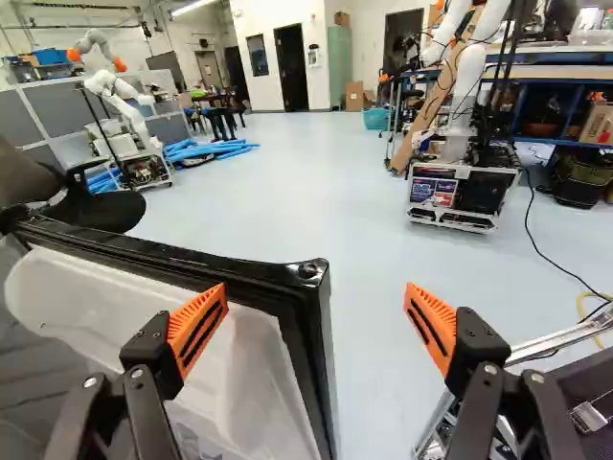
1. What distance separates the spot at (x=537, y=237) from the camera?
141 centimetres
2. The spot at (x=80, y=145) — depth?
266 centimetres
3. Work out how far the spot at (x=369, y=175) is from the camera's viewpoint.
247 centimetres
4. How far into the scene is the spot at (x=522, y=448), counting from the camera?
9 centimetres
